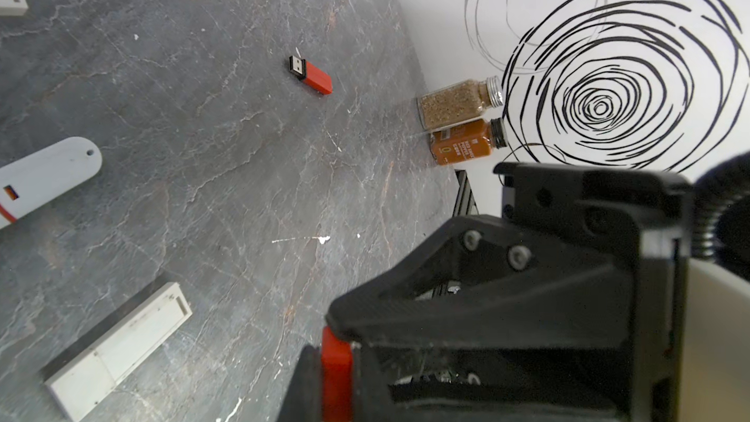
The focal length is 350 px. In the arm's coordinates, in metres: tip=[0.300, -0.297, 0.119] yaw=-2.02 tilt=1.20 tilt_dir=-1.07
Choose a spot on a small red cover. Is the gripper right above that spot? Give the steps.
Small red cover: at (335, 372)
Going straight down, the gripper lands at: (130, 345)
Gap right in the picture ~ -0.007 m, ignoring height (the point only appears right of the landing spot because of the viewpoint)
Gap up in the picture ~ -0.002 m
Picture right, in the arm's axes = (cos(yaw), sin(yaw)) = (cos(-2.02), sin(-2.02)) = (-0.434, -0.901)
Picture up, in the arm's axes = (-sin(yaw), cos(yaw)) = (0.901, -0.434)
Move = gap right * picture right + gap up * picture up = -0.007 * (-0.434, -0.901) + (-0.002) * (0.901, -0.434) = (0.001, 0.007) m
Target = tip + move = (0.300, -0.297) + (0.001, 0.007) = (0.301, -0.290) m
Length of the move = sqrt(0.001**2 + 0.007**2) = 0.007 m
Lined up (within 0.02 m)? 0.007 < 0.02, so yes
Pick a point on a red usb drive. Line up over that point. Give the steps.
Red usb drive: at (312, 77)
Going straight down, the gripper lands at: (130, 345)
Gap right in the picture ~ 0.113 m
Gap up in the picture ~ 0.188 m
Picture right, in the arm's axes = (cos(yaw), sin(yaw)) = (cos(-2.02), sin(-2.02)) = (-0.434, -0.901)
Picture up, in the arm's axes = (-sin(yaw), cos(yaw)) = (0.901, -0.434)
Move = gap right * picture right + gap up * picture up = 0.113 * (-0.434, -0.901) + 0.188 * (0.901, -0.434) = (0.120, -0.183) m
Target = tip + move = (0.300, -0.297) + (0.120, -0.183) = (0.420, -0.480) m
Length of the move = sqrt(0.120**2 + (-0.183)**2) = 0.219 m
Lined up before the move (within 0.02 m)? 0.219 >= 0.02, so no
